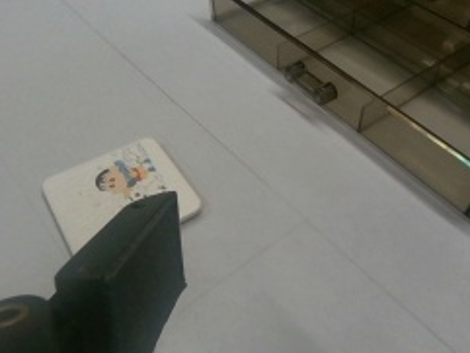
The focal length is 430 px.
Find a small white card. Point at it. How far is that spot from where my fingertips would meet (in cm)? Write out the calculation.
Where the fingertips would meet: pixel (325, 219), depth ≈ 11.2 cm
Small white card: pixel (133, 172), depth ≈ 20.1 cm
Ahead = object depth − fingertip depth = 20.1 − 11.2 = 8.9 cm
Right of the fingertips ≈ -8.4 cm
Down from the fingertips ≈ -1.7 cm
Straight-line distance = √(ahead² + right² + down²) = √(8.9² + (-8.4)² + (-1.7)²) = 12.4 cm
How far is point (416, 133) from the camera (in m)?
0.198
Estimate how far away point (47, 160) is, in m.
0.213
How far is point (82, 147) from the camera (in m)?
0.220
